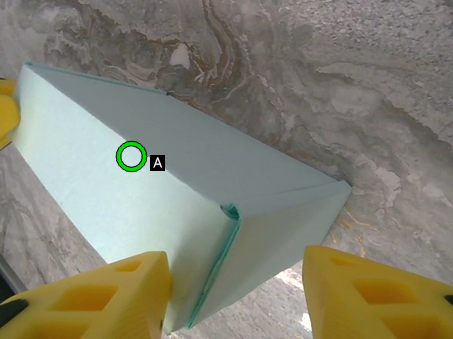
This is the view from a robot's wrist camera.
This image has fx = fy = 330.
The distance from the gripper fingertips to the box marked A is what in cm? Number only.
5.0
